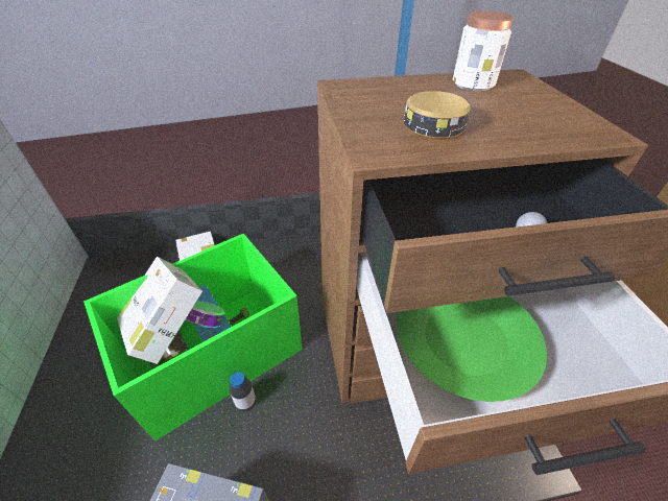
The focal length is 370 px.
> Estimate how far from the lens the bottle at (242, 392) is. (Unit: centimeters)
approx. 78.8 centimetres
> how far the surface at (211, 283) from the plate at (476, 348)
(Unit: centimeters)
approx. 69.9 centimetres
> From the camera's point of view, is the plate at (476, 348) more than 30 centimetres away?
yes
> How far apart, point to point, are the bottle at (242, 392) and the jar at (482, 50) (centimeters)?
approx. 78.3 centimetres
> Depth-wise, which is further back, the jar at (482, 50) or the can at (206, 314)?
the can
